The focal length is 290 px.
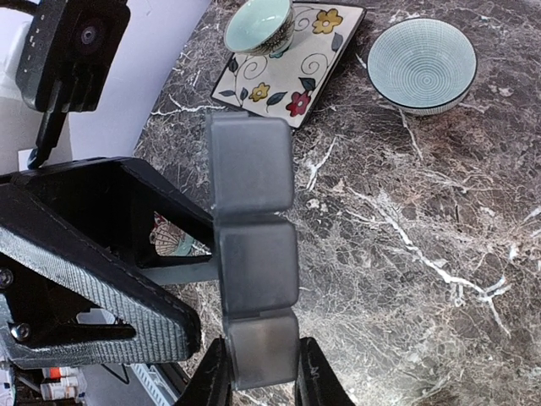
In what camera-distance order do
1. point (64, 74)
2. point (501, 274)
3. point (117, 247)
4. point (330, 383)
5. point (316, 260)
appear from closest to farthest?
point (330, 383) < point (64, 74) < point (117, 247) < point (501, 274) < point (316, 260)

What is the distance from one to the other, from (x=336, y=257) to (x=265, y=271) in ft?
0.794

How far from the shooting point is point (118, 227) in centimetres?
13.4

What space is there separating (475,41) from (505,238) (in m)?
0.226

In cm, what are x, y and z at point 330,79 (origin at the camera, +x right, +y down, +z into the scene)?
(9.0, -16.3, 34.9)

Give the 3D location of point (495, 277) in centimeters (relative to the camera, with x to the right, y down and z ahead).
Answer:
(21.3, 6.8, 19.9)

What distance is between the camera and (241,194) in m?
0.073

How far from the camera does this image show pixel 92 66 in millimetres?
94

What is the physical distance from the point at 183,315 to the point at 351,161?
11.19 inches

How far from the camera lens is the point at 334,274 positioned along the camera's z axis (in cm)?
29.9

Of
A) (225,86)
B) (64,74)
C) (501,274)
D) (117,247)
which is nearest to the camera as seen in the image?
(64,74)

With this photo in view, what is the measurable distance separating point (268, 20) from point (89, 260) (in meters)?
0.435

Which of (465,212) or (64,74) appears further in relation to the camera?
(465,212)

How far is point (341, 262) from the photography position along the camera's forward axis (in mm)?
297

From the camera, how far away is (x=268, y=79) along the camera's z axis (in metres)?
0.404

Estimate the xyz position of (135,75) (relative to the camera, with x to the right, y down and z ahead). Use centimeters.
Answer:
(-29.7, -29.9, 59.0)

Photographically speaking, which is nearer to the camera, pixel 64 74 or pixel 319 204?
pixel 64 74

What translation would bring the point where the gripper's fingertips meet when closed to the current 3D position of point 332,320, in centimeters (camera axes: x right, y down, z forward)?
(7.5, 7.3, 19.5)

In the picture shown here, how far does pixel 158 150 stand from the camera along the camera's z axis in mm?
567

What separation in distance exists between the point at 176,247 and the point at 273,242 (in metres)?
0.369

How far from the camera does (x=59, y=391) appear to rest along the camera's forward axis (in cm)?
58.3

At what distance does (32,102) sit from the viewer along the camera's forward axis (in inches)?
3.09

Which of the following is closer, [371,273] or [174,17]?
[371,273]

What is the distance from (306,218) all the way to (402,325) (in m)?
0.160

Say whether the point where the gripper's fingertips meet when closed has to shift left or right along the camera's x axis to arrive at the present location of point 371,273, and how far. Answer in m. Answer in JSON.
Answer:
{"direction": "right", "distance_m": 0.111}

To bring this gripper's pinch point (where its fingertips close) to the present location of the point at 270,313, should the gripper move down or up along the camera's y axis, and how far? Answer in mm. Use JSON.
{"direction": "up", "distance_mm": 20}

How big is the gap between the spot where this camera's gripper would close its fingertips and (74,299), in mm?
85
